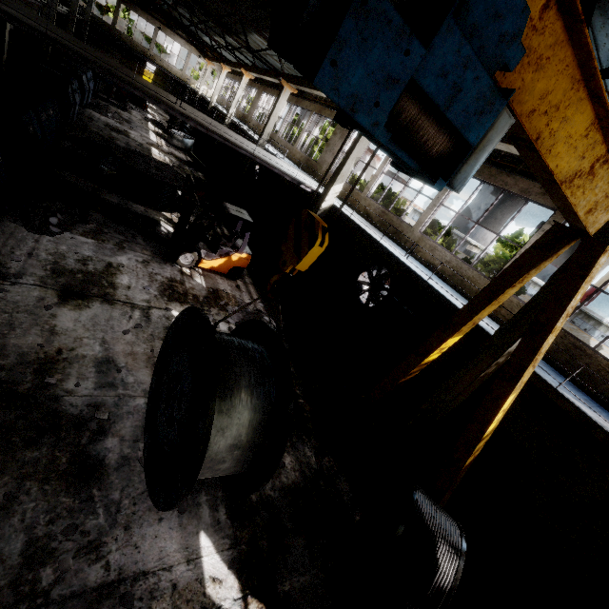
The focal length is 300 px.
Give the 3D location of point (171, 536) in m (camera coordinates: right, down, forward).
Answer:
(-1.89, 3.31, 4.34)

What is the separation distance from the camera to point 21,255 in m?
7.06

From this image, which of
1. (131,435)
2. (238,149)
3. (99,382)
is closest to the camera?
(131,435)

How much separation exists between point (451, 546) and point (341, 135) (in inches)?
761

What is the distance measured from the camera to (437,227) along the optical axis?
3048 cm

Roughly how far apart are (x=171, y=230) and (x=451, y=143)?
11886mm

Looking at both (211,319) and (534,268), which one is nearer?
(534,268)

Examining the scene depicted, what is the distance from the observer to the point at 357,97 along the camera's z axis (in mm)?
1893

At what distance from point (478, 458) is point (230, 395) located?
9.39 m

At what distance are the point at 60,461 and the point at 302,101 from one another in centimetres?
2581

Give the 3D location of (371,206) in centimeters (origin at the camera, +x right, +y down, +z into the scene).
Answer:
(329, -483, 1492)

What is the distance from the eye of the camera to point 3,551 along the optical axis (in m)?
3.43

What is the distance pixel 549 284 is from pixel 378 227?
29.0 ft

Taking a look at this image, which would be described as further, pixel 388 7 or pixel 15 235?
pixel 15 235

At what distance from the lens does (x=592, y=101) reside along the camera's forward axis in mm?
3053

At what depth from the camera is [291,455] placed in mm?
6559

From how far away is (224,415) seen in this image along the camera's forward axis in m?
2.89

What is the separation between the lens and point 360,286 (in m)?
14.7

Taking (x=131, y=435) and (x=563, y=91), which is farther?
(x=131, y=435)

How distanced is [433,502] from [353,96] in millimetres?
5507

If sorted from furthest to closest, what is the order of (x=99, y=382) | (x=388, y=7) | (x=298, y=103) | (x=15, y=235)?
(x=298, y=103)
(x=15, y=235)
(x=99, y=382)
(x=388, y=7)

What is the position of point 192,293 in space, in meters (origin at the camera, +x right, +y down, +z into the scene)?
(-3.48, -0.34, 9.48)

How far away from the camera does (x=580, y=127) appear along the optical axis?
3.23 metres
